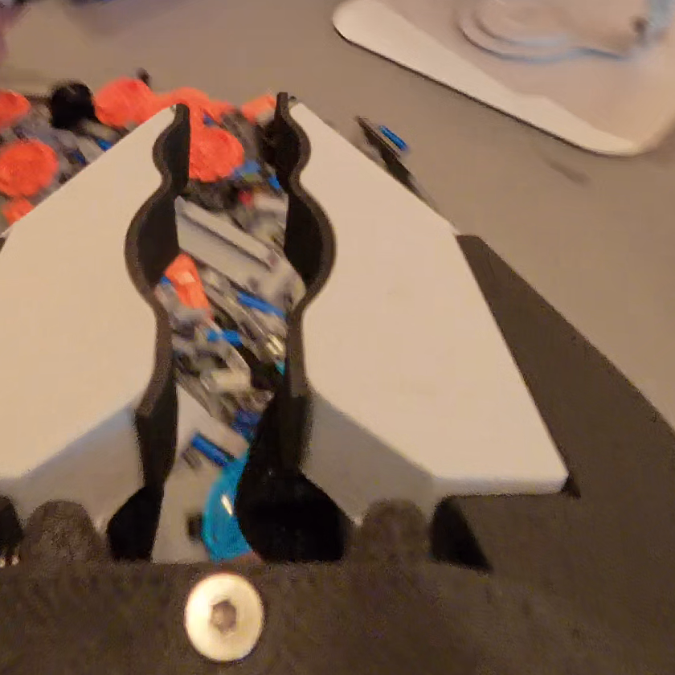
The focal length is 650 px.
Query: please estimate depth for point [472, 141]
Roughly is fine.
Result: 38 cm
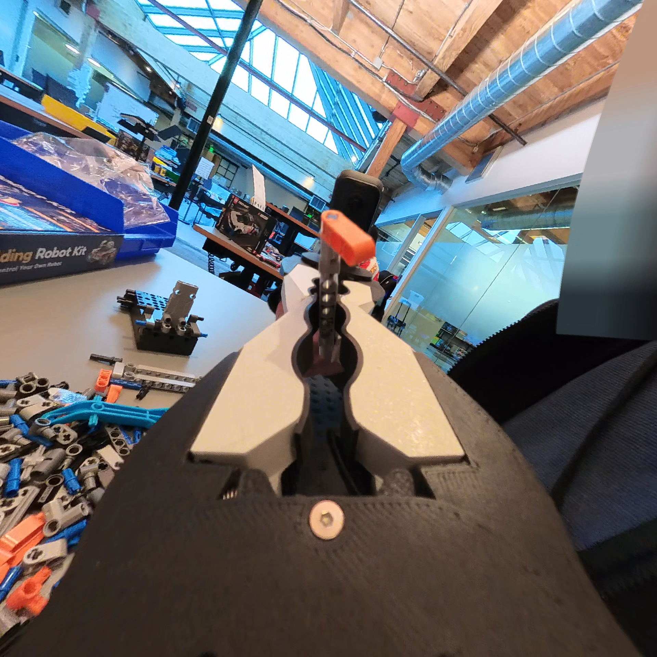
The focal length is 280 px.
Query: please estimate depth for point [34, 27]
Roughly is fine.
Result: 450 cm
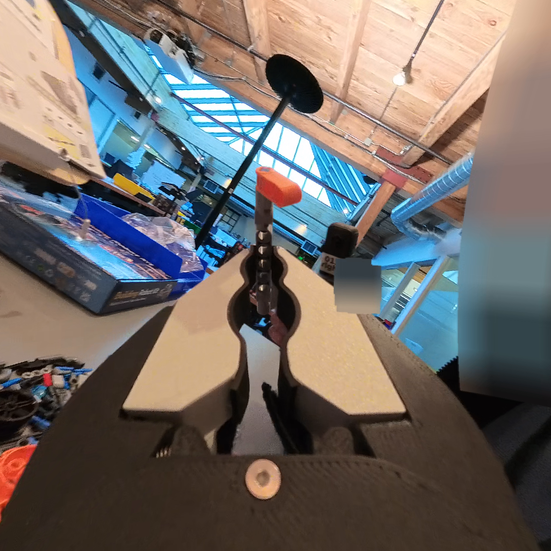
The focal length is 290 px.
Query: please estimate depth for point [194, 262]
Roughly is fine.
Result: 77 cm
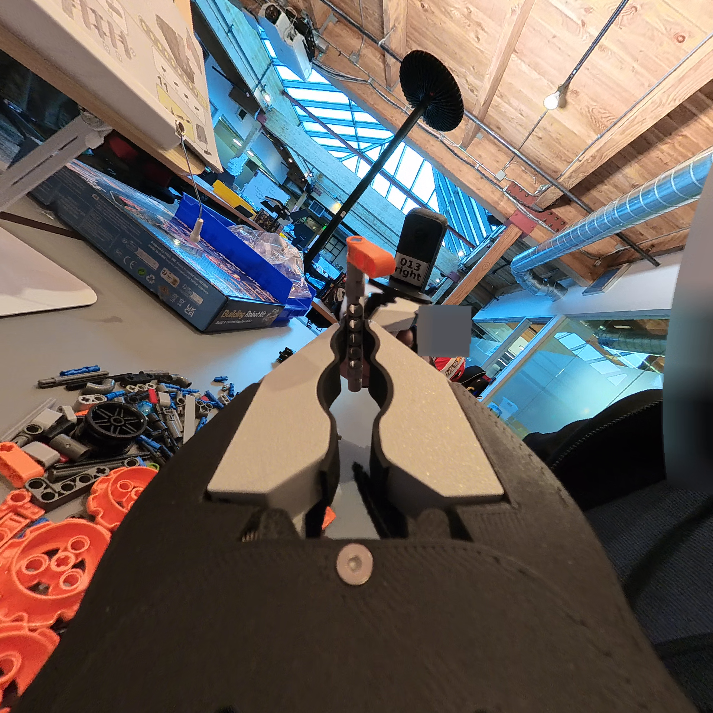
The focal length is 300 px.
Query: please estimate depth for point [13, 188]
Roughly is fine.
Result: 24 cm
